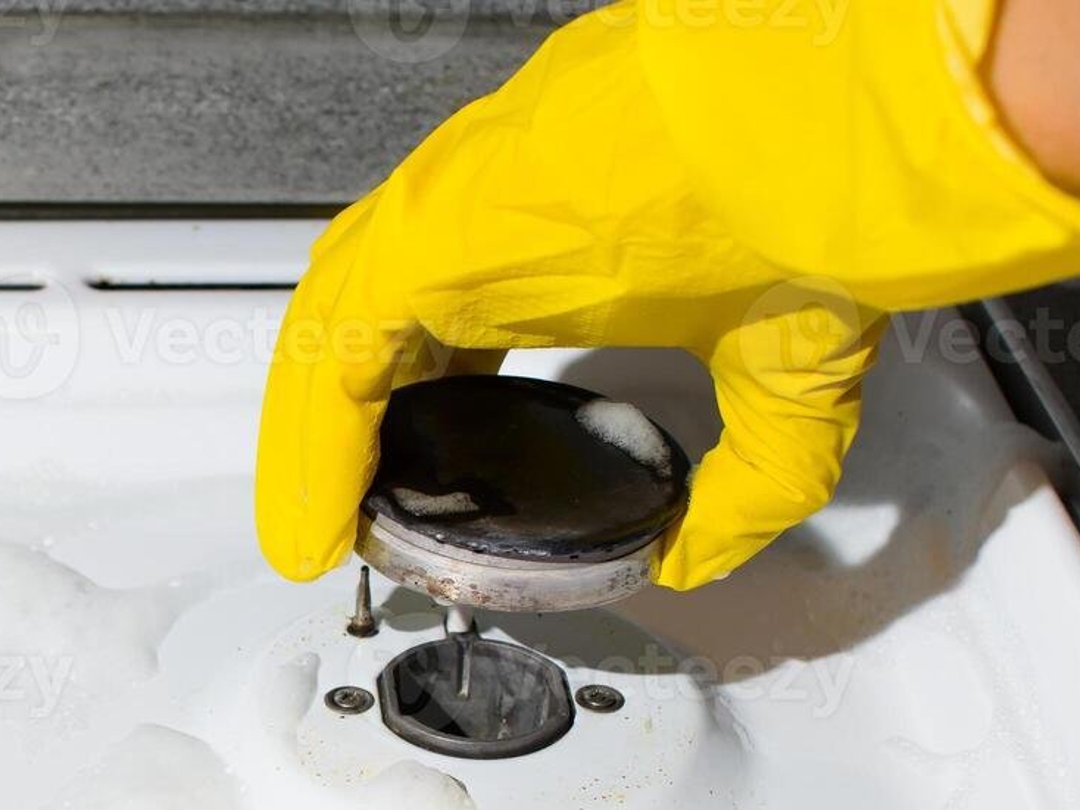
What is the depth value of the burner opening at (475, 699) (mm)? Number only. Answer: 632
Work out how long the burner opening at (475, 699) is. Give it in mm. Number only. Answer: 42
